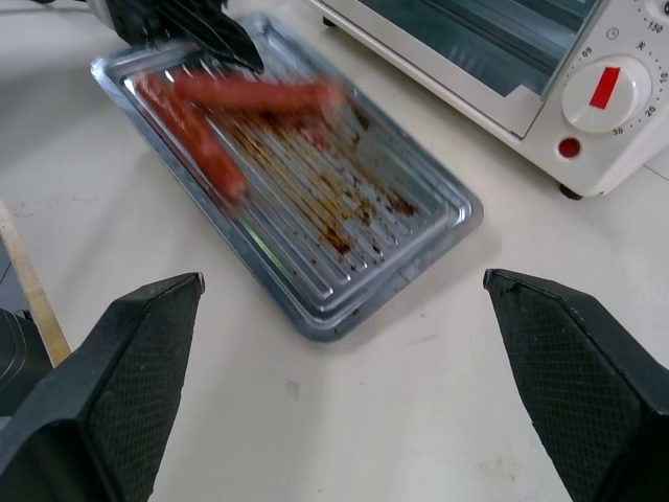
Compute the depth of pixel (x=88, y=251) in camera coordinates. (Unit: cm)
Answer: Roughly 24 centimetres from the viewpoint.
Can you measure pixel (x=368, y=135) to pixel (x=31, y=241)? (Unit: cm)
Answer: The distance is about 23 centimetres.
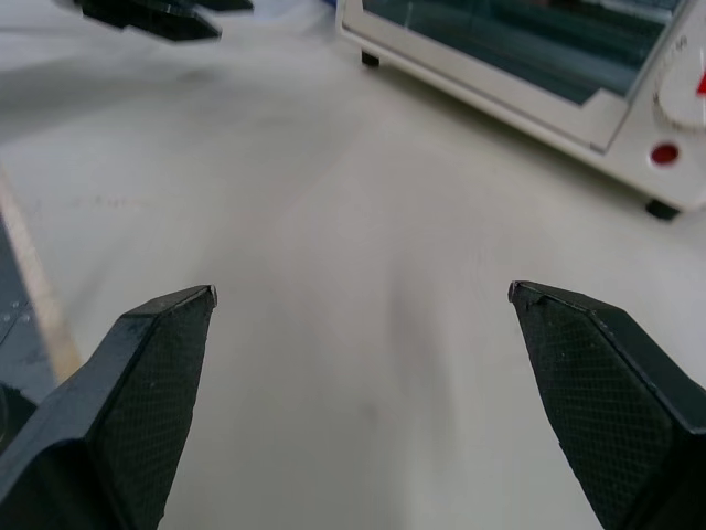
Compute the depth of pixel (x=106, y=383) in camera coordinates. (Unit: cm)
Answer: Roughly 6 centimetres from the viewpoint.
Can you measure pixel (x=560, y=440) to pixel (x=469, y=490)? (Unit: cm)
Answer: The distance is about 7 centimetres.
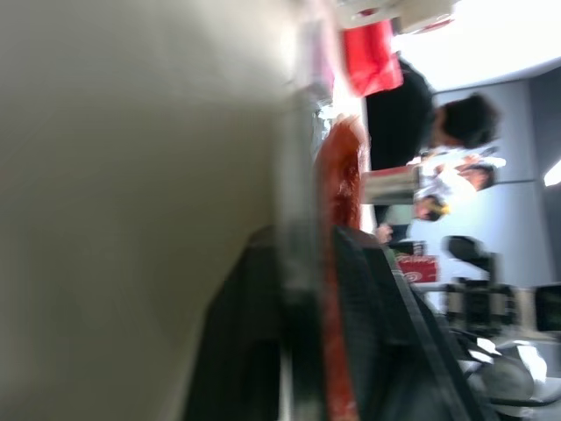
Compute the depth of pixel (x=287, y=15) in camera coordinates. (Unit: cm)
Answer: Roughly 18 centimetres from the viewpoint.
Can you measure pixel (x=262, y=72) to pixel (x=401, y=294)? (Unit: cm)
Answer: The distance is about 12 centimetres.
